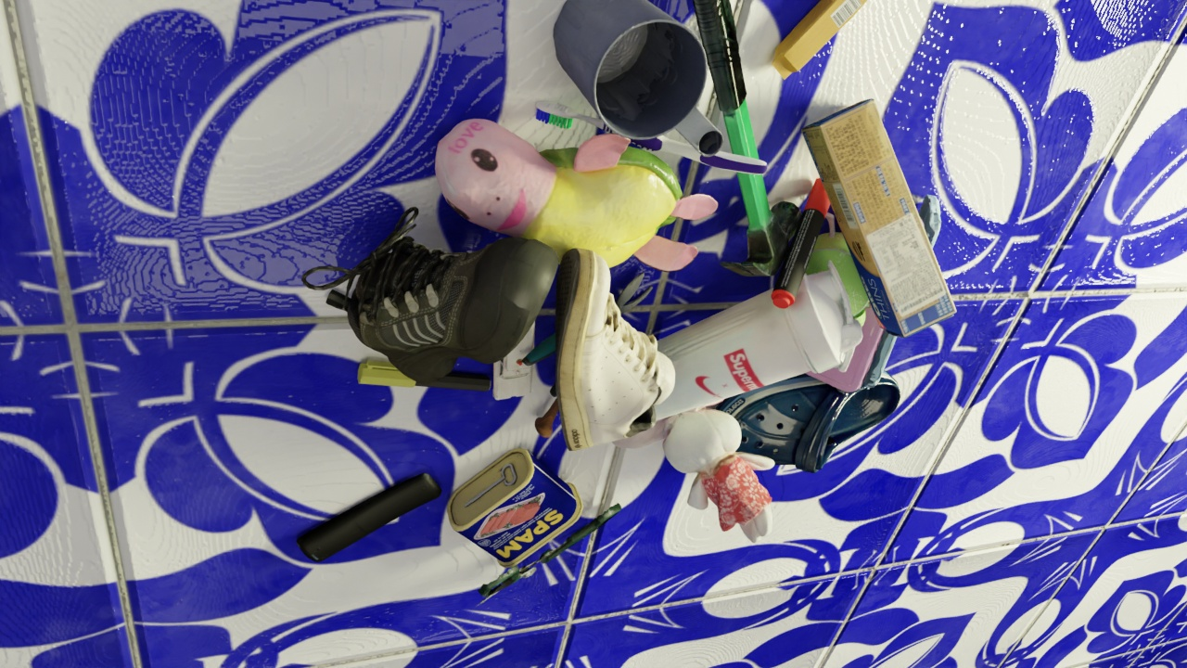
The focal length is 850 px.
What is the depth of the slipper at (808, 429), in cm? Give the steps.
Opposite edges: (739, 448), (900, 396)
Physical size across the view ≈ 19.1 cm
Size in the image = sqrt((900 - 739)^2 + (448 - 396)^2) = 169 px
Distance from the camera = focal length * physical size / size in the image = 850 * 19.1 / 169 = 96.1 cm
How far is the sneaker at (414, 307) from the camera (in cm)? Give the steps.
Opposite edges: (402, 374), (536, 241)
Physical size across the view ≈ 14.3 cm
Size in the image = sqrt((536 - 402)^2 + (374 - 241)^2) = 189 px
Distance from the camera = focal length * physical size / size in the image = 850 * 14.3 / 189 = 64.3 cm
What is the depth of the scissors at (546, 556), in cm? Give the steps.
Opposite edges: (481, 595), (621, 508)
Physical size across the view ≈ 18.2 cm
Size in the image = sqrt((621 - 481)^2 + (595 - 508)^2) = 165 px
Distance from the camera = focal length * physical size / size in the image = 850 * 18.2 / 165 = 93.8 cm
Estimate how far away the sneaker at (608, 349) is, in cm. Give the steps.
Opposite edges: (580, 249), (579, 450)
Physical size across the view ≈ 17.1 cm
Size in the image = sqrt((580 - 579)^2 + (450 - 249)^2) = 201 px
Distance from the camera = focal length * physical size / size in the image = 850 * 17.1 / 201 = 72.3 cm
